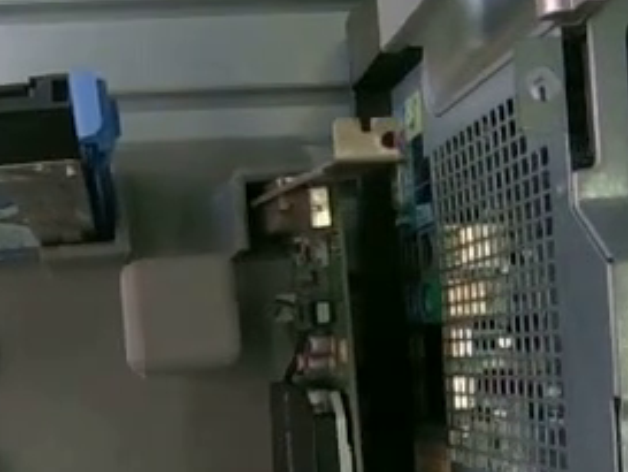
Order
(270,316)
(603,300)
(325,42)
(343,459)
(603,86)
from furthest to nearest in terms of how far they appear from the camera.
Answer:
(325,42) → (270,316) → (343,459) → (603,86) → (603,300)

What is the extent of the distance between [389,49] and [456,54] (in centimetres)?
2.3

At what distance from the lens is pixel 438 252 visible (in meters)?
0.337

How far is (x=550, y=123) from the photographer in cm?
24.6

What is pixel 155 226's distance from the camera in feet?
1.211

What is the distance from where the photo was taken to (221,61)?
39.1 centimetres

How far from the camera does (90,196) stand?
25.8 centimetres

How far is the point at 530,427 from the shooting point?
0.874 ft

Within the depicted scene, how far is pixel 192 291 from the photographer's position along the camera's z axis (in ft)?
0.754

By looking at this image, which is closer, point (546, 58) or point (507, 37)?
point (546, 58)

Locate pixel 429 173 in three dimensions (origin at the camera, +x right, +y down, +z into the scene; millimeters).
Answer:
(40, -22, 346)

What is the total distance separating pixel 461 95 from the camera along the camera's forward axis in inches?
12.35

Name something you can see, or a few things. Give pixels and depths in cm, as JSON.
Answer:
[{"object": "grey tray", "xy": [83, 408], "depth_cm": 35.0}]

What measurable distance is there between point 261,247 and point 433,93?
8.4 centimetres

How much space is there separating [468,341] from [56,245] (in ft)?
0.484

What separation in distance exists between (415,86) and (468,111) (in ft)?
0.177

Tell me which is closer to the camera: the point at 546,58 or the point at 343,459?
the point at 546,58

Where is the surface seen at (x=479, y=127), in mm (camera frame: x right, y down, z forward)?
(50, -32, 299)
